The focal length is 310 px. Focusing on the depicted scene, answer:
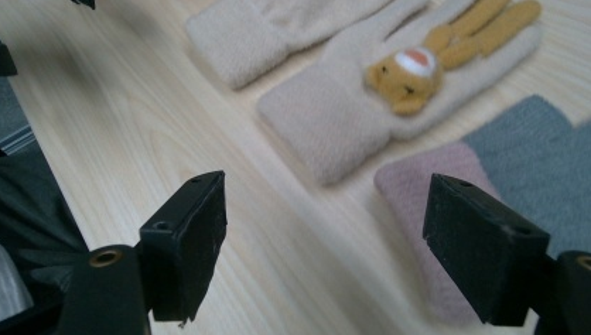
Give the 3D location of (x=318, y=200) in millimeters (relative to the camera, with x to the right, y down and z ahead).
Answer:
(13, 19, 177)

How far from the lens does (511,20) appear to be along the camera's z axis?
0.667 ft

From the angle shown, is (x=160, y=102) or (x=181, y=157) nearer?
(x=181, y=157)

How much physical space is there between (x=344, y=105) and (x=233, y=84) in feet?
0.26

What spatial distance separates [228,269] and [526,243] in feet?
0.45

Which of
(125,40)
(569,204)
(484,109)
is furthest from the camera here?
(125,40)

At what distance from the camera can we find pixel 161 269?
0.07 meters

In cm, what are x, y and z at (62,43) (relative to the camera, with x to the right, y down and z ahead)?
(-20.2, -10.8, 26.5)

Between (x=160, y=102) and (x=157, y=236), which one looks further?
(x=160, y=102)

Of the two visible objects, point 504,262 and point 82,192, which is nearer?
point 504,262

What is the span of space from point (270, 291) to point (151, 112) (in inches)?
5.92

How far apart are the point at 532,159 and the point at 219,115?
0.611 feet

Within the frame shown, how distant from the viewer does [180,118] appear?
214mm

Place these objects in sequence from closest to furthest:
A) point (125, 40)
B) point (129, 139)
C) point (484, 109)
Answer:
1. point (484, 109)
2. point (129, 139)
3. point (125, 40)

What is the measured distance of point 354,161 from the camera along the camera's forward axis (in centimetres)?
17.2

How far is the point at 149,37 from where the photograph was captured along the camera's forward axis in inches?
10.05

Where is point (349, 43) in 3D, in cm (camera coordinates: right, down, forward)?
(3.7, -8.5, 21.0)

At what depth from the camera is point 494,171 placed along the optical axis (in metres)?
0.16

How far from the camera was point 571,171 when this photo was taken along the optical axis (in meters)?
0.16

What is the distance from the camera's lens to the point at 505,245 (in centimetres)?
6.6

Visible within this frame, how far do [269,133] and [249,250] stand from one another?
0.247 ft

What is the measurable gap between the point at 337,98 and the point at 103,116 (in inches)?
6.66

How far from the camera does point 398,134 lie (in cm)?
17.9
